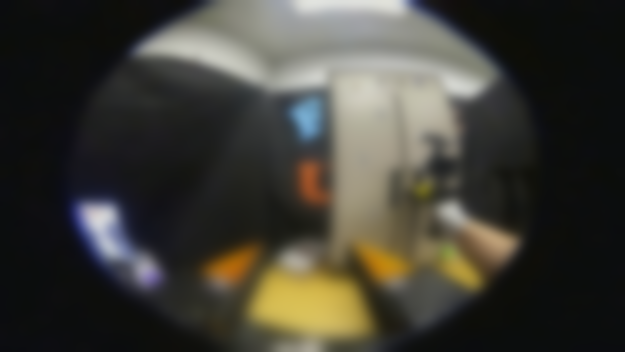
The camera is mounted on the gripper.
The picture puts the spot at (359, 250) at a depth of 12.7 cm.
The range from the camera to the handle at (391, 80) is 44.4 cm.
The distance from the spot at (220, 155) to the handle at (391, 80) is 94.4 cm.
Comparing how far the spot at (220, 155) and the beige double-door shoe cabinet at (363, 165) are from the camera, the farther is the spot at (220, 155).
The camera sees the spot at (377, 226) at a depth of 51.0 cm.
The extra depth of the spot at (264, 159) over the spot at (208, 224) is 35.8 cm.
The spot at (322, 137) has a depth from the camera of 100.5 cm.
